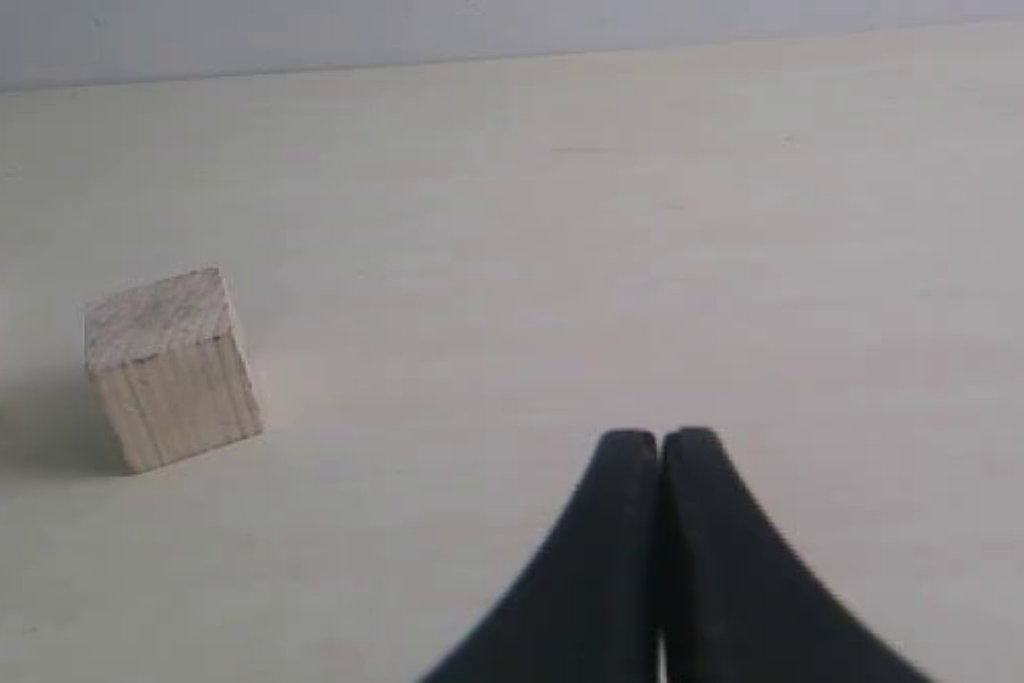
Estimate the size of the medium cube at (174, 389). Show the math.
Real size: about 6.9 cm
Endpoints: (142, 285), (195, 454)
Size in pixels = sqrt((195 - 142)^2 + (454 - 285)^2) = 177 px
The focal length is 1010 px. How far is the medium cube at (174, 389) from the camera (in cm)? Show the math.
Distance = focal length * real size / size in pixels = 1010 * 6.9 / 177 = 39.4 cm
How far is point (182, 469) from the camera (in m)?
0.387
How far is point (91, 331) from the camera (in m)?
0.379
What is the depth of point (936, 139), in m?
0.567
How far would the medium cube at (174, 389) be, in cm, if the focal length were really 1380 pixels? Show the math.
Distance = focal length * real size / size in pixels = 1380 * 6.9 / 177 = 53.8 cm
